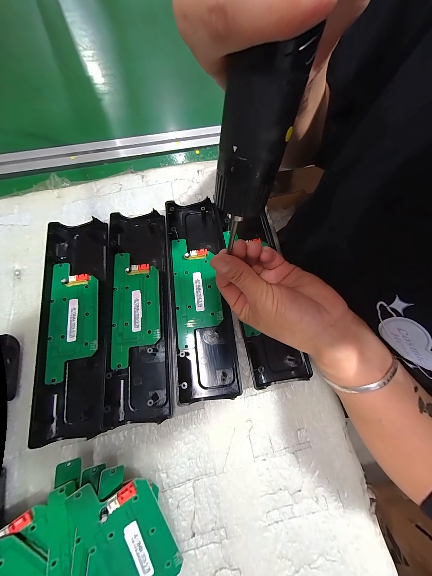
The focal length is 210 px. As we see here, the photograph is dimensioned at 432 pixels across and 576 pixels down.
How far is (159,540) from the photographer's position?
18.2cm

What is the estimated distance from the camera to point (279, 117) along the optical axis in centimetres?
9.1

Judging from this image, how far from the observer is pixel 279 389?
0.233m

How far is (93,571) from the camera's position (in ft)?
0.532

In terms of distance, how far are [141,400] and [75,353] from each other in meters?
0.089

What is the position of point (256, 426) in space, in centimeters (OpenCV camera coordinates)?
(4.3, 14.7, 22.1)

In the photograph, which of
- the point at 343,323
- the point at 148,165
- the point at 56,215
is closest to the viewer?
the point at 343,323

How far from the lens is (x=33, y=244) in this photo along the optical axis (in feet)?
0.912

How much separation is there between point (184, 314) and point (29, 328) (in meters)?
0.184

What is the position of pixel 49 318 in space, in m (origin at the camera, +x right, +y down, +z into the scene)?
(-0.193, 0.036, 0.244)

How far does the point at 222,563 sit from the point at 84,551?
12.0 cm

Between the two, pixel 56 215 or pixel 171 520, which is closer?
pixel 171 520

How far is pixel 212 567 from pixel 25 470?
0.201 metres

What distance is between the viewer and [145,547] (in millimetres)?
178

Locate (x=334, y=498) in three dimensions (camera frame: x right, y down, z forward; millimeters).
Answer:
(115, 205, 201)

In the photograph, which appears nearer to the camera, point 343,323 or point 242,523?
point 343,323

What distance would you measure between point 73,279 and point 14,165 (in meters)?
0.239

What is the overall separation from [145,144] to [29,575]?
1.627 feet

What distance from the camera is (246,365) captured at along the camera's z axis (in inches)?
9.52

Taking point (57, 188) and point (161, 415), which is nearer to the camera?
point (161, 415)

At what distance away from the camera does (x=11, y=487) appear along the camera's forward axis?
204 mm

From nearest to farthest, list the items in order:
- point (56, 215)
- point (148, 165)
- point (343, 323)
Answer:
point (343, 323), point (56, 215), point (148, 165)

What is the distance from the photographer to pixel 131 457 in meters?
0.212
